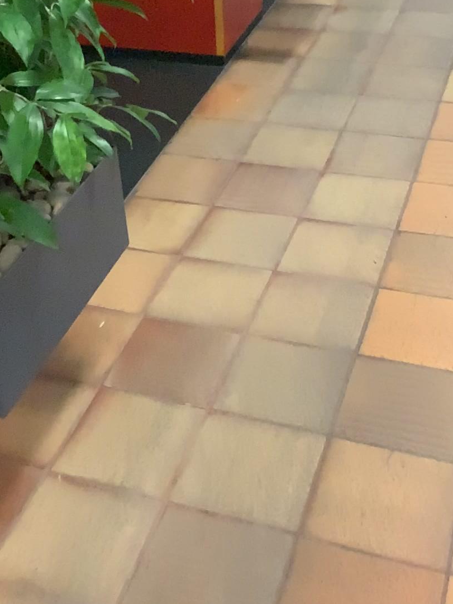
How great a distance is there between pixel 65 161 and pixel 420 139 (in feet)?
6.10

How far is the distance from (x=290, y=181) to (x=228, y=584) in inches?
51.8

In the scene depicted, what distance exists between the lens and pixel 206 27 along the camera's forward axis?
10.3ft

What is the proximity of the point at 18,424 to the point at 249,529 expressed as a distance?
0.54m

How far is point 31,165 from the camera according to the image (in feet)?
3.62

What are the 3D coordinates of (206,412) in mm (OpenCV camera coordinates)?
(-40, 225, 1825)

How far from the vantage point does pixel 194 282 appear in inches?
85.2

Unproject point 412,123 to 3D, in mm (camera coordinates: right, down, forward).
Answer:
(570, -549, 2773)

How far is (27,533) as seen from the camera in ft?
5.25

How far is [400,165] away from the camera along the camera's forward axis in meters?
2.57

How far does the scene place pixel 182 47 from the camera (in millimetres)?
3168

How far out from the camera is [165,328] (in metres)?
2.03

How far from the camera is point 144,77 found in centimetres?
308

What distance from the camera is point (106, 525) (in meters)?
1.61

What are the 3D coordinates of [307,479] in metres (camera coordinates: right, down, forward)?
(0.15, 0.33, 1.68)

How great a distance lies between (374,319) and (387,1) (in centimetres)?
200
